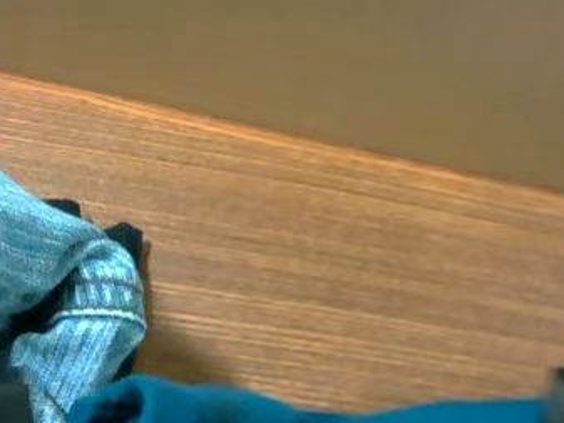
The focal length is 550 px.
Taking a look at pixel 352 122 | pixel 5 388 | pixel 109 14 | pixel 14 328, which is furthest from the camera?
pixel 352 122

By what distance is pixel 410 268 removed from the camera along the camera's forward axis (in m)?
0.259

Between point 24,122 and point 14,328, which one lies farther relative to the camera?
point 24,122

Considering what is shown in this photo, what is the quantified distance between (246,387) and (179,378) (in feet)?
0.086

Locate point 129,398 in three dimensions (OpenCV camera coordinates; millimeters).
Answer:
(-35, 43, 124)

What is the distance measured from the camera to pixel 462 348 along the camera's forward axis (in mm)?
238

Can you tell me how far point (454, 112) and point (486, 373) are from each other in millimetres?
126

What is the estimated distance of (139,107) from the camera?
293mm

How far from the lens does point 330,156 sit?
295mm

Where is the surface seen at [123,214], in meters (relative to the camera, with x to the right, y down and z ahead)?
(-0.073, 0.001, 0.252)

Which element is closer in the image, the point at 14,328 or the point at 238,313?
the point at 14,328

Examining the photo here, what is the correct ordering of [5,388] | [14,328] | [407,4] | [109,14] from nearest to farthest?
[5,388] < [14,328] < [407,4] < [109,14]

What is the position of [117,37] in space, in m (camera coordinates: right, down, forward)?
(-0.080, -0.085, 0.265)

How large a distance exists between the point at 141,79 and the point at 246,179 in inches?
3.05

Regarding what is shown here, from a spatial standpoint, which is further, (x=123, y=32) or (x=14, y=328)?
(x=123, y=32)

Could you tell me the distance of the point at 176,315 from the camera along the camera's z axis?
0.745 ft

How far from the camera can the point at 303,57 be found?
25.9cm

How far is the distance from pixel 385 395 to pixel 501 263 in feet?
0.319

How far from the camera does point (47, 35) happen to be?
0.271m

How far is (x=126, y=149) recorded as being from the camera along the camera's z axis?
0.275m

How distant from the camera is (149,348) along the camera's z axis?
0.217 metres

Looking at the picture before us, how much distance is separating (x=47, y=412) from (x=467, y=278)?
0.652 ft

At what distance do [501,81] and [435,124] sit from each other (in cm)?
4.0
